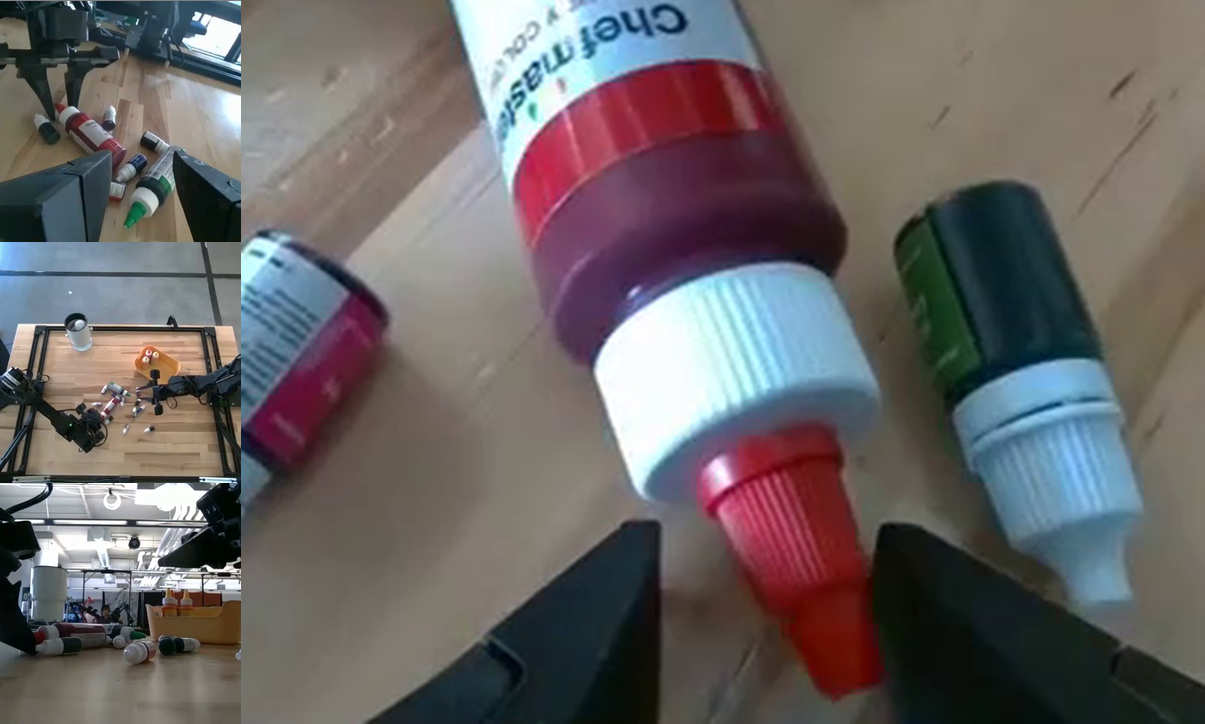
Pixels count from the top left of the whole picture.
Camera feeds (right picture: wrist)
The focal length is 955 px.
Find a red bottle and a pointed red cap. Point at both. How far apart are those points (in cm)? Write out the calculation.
Red bottle: pixel (631, 136), depth ≈ 9.8 cm
Pointed red cap: pixel (797, 534), depth ≈ 9.3 cm
Gap in the image plane ≈ 4.3 cm
Depth gap = 9.8 - 9.3 = 0.5 cm
Distance = √(gap in the image plane² + depth gap²) = √(4.3² + 0.5²) = 4.3 cm
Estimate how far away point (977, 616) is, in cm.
8.1
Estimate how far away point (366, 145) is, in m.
0.14
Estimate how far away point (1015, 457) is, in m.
0.10
